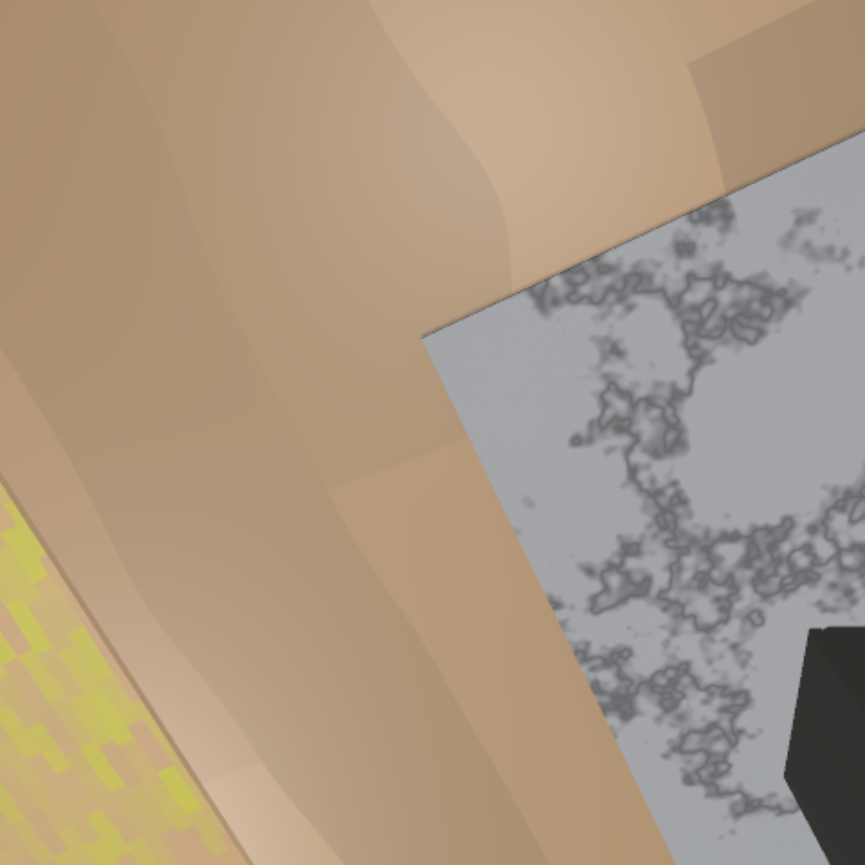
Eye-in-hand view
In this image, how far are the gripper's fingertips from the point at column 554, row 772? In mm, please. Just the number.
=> 201
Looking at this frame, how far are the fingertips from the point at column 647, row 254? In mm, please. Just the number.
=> 166
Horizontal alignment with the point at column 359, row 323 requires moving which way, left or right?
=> right
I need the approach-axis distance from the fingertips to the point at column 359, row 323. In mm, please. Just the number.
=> 149
